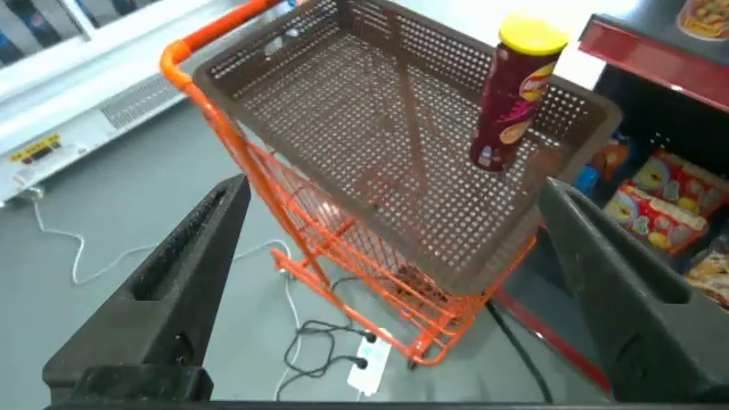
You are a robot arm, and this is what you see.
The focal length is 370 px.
point [191, 234] range from camera = 9.7 cm
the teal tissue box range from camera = not found
chips can position in the image = [515, 92]
